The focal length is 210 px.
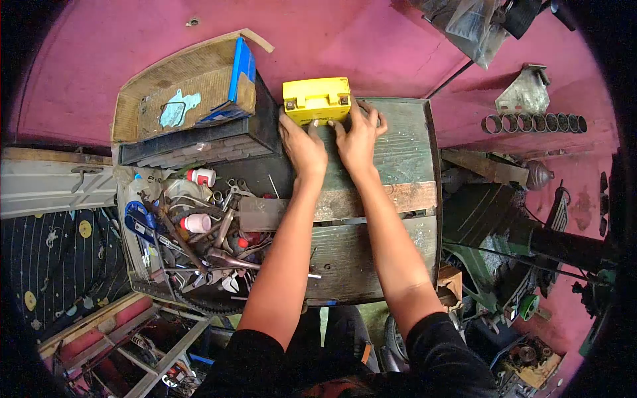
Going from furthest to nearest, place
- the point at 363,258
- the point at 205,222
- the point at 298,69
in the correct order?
the point at 363,258 → the point at 205,222 → the point at 298,69

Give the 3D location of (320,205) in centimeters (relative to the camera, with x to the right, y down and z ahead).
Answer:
(1.6, 1.2, 46.4)

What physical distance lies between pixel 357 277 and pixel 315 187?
256 millimetres

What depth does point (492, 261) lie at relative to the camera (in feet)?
2.078

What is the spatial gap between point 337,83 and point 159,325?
1.751 m

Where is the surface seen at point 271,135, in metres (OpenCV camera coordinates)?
(-0.084, -0.130, 0.392)

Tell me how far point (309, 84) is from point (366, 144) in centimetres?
15.4

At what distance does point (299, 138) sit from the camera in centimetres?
36.8

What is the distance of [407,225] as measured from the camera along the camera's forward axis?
0.458m

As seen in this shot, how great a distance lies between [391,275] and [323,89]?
341 mm

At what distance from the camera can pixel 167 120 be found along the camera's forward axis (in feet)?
0.801

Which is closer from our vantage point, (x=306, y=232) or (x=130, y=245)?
(x=306, y=232)

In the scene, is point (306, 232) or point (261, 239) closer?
point (306, 232)

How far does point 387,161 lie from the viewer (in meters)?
0.451

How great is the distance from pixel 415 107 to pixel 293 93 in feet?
1.041

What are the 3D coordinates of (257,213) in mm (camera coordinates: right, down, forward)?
(-107, 27, 388)

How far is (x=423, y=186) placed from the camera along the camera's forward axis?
44.9cm

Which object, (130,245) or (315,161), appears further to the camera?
(130,245)

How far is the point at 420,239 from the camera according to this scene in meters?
0.456

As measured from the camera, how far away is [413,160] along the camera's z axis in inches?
17.57

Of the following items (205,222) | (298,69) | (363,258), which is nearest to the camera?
(298,69)

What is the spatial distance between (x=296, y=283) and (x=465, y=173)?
3.893 ft

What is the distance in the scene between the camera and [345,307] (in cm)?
62.7
